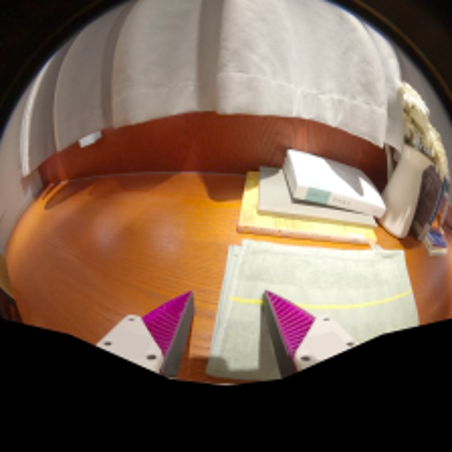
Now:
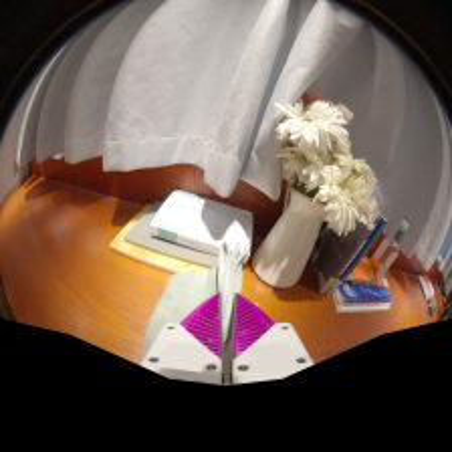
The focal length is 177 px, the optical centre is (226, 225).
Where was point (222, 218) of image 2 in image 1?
[350, 175]
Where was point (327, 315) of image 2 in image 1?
[427, 258]
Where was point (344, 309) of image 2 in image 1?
[432, 252]
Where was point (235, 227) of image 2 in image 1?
[363, 182]
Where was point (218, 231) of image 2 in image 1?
[357, 187]
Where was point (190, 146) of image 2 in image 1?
[306, 98]
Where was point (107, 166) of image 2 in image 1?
[233, 106]
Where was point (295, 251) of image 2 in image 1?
[412, 200]
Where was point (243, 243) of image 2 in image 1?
[378, 197]
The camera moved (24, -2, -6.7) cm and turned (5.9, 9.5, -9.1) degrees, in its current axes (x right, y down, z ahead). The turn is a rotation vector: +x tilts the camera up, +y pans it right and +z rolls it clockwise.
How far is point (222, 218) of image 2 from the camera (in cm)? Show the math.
Same point in image 1: (350, 175)
Lens distortion: too large to triangulate
Depth ≈ 42.2 cm
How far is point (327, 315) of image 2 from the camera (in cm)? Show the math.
Same point in image 1: (427, 258)
Lens distortion: too large to triangulate
Depth ≈ 32.5 cm
